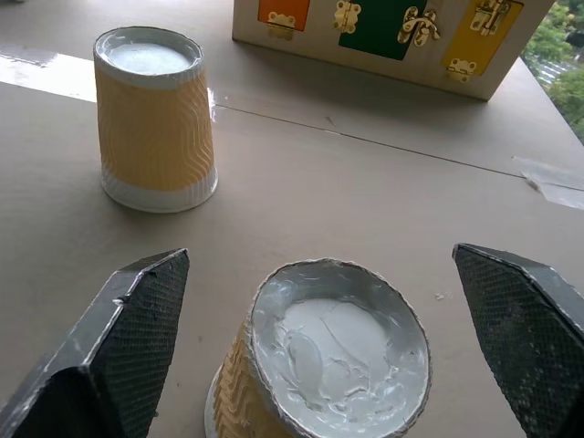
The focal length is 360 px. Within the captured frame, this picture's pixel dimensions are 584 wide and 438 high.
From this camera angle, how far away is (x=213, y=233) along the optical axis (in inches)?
8.32

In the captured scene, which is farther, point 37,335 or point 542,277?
point 37,335

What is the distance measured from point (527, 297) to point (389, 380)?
4.1 centimetres

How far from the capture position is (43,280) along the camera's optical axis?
0.577ft

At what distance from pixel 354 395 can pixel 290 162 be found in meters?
0.195

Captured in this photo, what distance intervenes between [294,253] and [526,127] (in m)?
0.306

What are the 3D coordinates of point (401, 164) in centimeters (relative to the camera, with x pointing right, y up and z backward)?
(9.1, 4.4, -28.7)

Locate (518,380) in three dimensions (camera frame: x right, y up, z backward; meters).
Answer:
(0.048, -0.033, -0.074)

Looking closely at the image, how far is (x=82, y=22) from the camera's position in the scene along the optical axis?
352 mm

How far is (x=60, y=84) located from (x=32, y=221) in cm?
14.3

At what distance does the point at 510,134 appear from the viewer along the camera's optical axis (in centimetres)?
35.0

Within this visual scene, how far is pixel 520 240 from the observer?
254 millimetres

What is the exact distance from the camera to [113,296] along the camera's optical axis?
2.67 inches

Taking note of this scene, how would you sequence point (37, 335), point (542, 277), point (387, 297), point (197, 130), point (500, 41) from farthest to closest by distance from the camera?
point (500, 41) → point (197, 130) → point (37, 335) → point (387, 297) → point (542, 277)

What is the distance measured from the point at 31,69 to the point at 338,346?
1.090 ft

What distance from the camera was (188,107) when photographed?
18.6 cm

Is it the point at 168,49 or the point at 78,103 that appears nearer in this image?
the point at 168,49

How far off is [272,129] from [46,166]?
0.519 ft

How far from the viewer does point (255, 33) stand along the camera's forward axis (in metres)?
0.380

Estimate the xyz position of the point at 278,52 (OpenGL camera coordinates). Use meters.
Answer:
(-0.009, 0.179, -0.383)

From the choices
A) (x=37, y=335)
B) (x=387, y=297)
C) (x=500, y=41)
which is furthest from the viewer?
(x=500, y=41)

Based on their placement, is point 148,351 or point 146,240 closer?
point 148,351

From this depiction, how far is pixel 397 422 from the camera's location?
8.6cm
